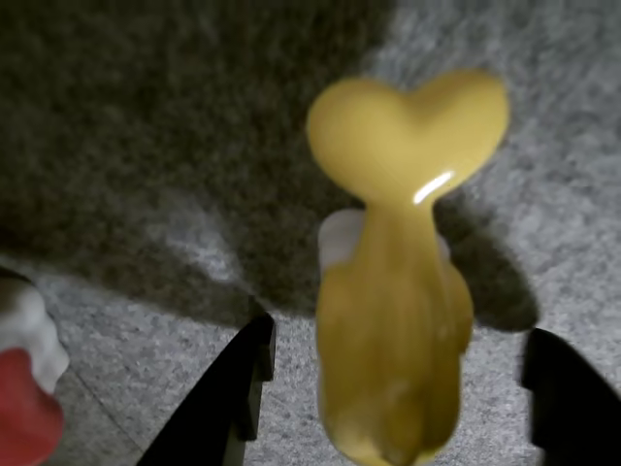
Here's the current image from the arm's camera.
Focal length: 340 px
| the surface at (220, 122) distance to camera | 8.7 cm. |
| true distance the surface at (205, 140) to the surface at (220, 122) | 0.7 cm. |
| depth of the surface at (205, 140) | 9.0 cm. |
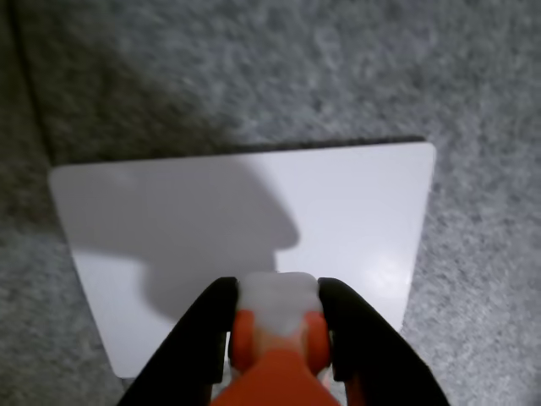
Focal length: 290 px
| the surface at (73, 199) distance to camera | 14.0 cm. |
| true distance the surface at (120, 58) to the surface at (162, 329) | 14.3 cm. |
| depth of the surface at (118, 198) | 14.1 cm. |
